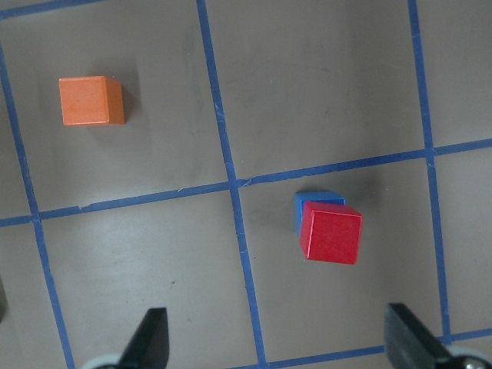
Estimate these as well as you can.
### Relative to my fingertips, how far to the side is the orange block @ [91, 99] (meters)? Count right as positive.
-0.176

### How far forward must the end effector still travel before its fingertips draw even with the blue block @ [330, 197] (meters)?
0.234

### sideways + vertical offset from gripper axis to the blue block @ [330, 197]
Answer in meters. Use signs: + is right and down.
[0.079, -0.022]

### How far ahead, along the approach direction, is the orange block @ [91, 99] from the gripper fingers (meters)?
0.224

